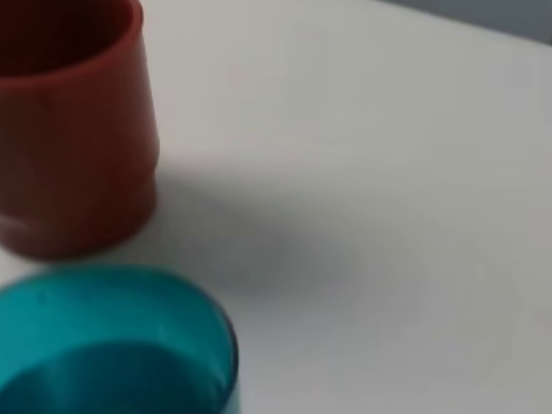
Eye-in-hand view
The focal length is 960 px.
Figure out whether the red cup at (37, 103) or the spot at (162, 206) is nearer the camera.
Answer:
the red cup at (37, 103)
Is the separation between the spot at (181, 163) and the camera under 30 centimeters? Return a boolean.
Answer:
false
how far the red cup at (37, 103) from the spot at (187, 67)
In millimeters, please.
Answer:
~156 millimeters
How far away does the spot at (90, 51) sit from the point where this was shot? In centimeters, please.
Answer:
~38.0 centimeters
